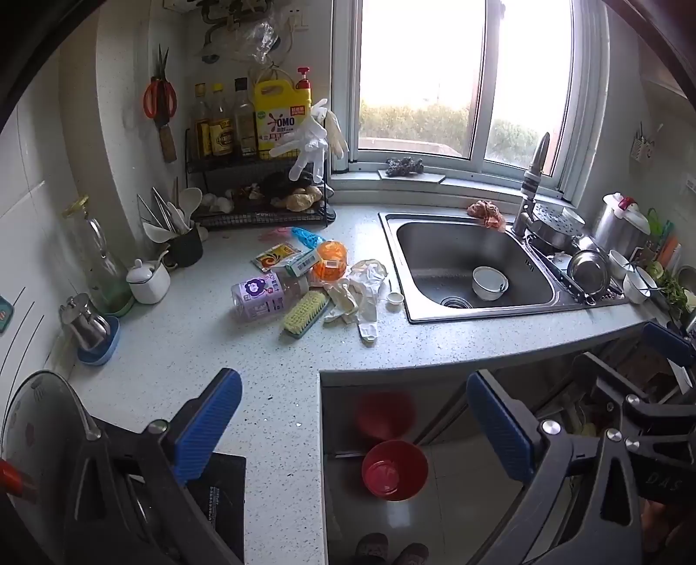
how far away is the sugar pot at pixel <148, 280> from the camera in this shot
In centimetres, please.
40.4
Looking at this photo, what's the depth of the utensil cup at pixel <183, 244>, in centimetres?
49.4
Tell me whether the yellow scrub brush at pixel <305, 313> is closer to the camera than the red bowl at pixel <394, 470>. Return a boolean.
True
Give the depth of the orange plastic tub at pixel <332, 265> relative to the camera. In centimetres, please.
45.6
When you look at this photo, can you tell me which of the two, the purple label at pixel <266, 296> or the spot at <208, 138>, is positioned farther away from the camera that took it?
spot at <208, 138>
